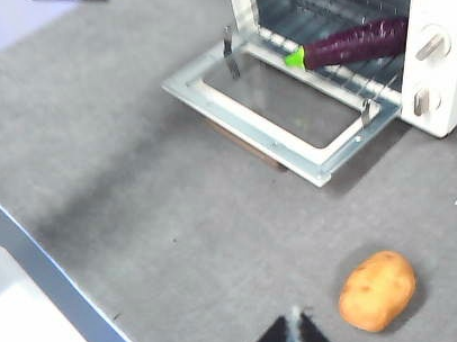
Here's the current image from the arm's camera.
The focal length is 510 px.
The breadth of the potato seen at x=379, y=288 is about 60 mm.
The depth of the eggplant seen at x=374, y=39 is 602 mm.
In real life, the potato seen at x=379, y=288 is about 85 mm long.
